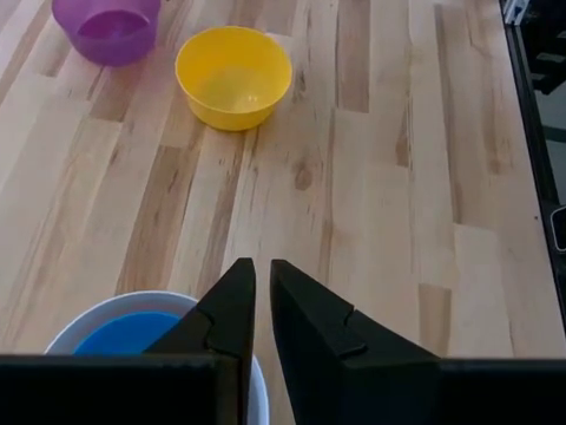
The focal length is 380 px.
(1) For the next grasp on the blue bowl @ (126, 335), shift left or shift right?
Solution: Left
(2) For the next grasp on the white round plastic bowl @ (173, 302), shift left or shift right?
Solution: Left
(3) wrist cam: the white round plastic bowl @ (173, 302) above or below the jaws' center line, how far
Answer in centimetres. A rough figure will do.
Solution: 10 centimetres down
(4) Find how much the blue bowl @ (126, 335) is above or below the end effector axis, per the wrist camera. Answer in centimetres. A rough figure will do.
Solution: 12 centimetres down
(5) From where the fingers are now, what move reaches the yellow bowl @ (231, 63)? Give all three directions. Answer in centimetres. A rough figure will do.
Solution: 1 centimetre left, then 7 centimetres up, then 38 centimetres forward
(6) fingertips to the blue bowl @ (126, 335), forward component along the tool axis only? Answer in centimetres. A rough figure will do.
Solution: Roughly 14 centimetres
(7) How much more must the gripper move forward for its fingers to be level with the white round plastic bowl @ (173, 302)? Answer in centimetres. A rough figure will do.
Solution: Roughly 15 centimetres
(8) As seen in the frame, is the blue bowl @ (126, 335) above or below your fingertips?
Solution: Below
